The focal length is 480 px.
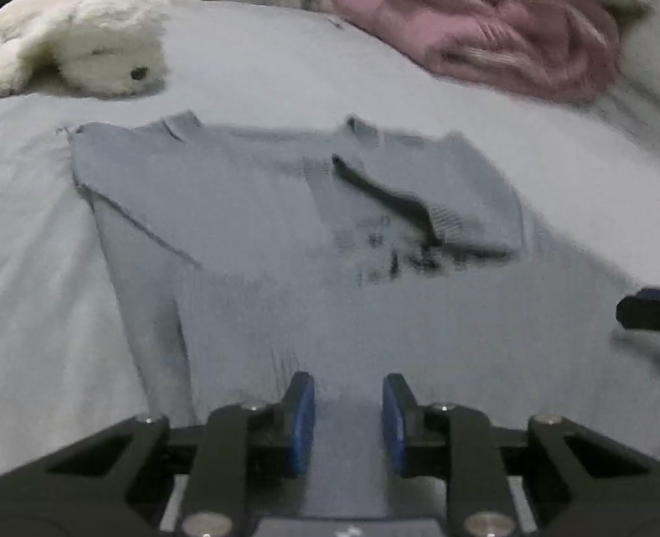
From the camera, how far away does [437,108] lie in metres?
0.610

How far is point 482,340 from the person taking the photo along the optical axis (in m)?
0.217

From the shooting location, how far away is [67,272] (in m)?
0.207

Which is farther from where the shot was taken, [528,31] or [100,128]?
[528,31]

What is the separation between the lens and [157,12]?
0.413 meters

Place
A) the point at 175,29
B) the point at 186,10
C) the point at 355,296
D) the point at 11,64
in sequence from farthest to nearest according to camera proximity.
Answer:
1. the point at 186,10
2. the point at 175,29
3. the point at 11,64
4. the point at 355,296

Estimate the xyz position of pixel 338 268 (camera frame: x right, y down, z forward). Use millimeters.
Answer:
(4, 0, 245)

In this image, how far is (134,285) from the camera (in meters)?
0.204

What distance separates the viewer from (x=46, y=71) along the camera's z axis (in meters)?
0.422

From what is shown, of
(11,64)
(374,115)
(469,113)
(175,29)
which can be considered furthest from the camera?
(175,29)

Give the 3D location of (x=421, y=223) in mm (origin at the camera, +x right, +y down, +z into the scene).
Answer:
(59, -29, 309)

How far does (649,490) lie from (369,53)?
0.918 m

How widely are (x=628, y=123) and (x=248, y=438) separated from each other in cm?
108.1

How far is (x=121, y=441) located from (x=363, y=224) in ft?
0.752

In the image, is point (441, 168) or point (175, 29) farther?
point (175, 29)

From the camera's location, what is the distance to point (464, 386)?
19.1 centimetres

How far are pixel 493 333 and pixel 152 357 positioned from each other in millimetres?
154

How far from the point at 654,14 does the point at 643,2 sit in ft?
0.123

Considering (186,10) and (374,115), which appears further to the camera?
(186,10)

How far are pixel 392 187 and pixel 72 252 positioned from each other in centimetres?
21.3

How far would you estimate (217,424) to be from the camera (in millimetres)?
93

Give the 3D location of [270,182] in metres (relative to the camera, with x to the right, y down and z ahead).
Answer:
(-0.039, -0.056, 0.314)

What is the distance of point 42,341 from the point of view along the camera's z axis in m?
0.171
